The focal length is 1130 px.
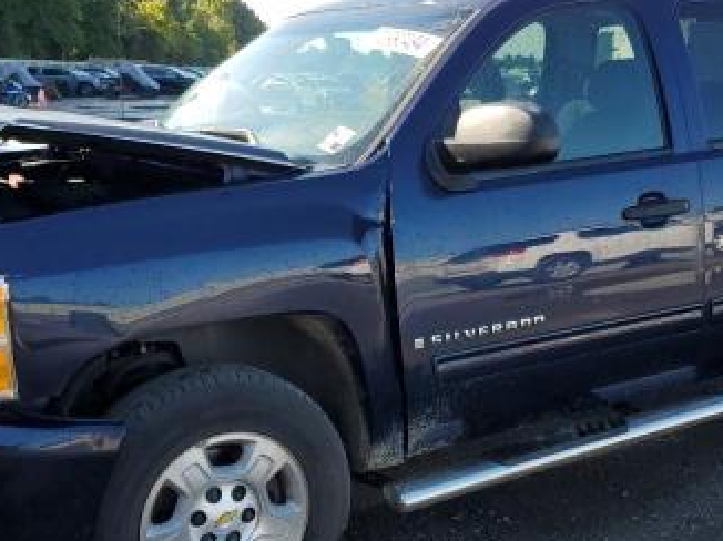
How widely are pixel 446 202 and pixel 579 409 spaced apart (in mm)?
1038

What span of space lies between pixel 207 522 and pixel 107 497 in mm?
332

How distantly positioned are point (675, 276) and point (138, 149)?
2.02m

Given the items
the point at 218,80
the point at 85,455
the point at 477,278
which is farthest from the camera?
the point at 218,80

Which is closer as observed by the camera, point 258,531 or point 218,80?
point 258,531

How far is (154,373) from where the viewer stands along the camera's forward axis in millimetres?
3416

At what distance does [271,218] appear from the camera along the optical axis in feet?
10.9

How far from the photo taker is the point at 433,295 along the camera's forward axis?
3566 mm

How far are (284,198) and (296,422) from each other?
2.17 feet

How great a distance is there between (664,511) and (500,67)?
6.02ft

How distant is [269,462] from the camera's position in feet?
11.0

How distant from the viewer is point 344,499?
3.46 meters

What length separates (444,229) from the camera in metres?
3.57

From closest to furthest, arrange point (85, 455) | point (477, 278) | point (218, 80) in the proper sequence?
1. point (85, 455)
2. point (477, 278)
3. point (218, 80)

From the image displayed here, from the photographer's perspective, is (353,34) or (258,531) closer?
(258,531)

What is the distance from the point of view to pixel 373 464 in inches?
144

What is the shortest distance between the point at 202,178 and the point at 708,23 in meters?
2.24

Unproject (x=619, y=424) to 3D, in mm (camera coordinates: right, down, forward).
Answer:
(942, 562, 4048)

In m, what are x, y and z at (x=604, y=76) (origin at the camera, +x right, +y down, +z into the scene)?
(0.90, -0.72, 4.14)

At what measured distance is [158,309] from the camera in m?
3.16

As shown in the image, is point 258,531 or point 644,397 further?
point 644,397

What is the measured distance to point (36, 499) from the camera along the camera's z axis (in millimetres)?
3006

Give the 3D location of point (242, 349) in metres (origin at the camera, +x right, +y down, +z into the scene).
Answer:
(-0.37, 0.25, 3.55)
